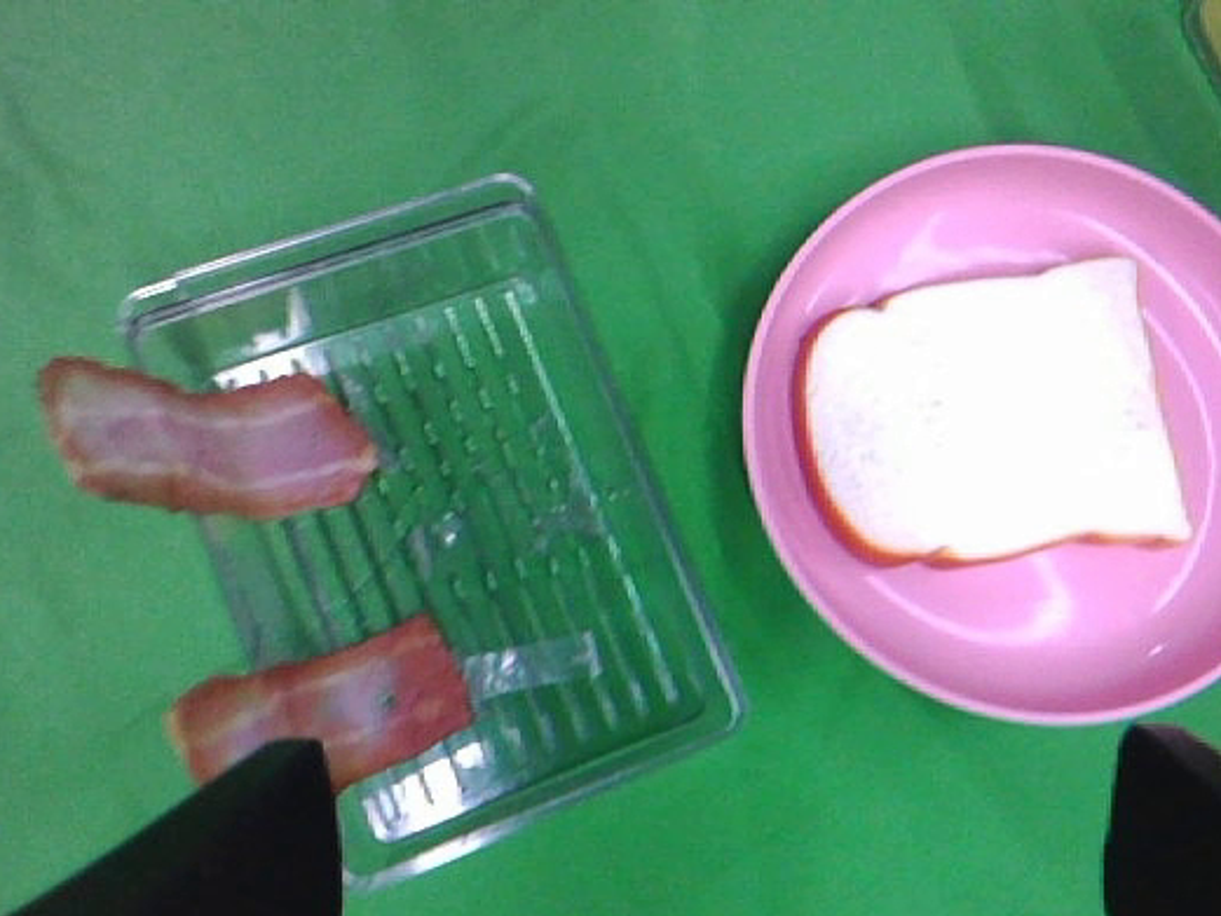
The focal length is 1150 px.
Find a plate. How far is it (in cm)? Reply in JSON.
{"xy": [1065, 633], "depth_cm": 41.9}
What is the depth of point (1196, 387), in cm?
43.4
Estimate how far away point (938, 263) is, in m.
0.43
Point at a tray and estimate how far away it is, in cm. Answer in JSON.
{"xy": [507, 521], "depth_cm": 40.4}
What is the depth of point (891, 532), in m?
0.40
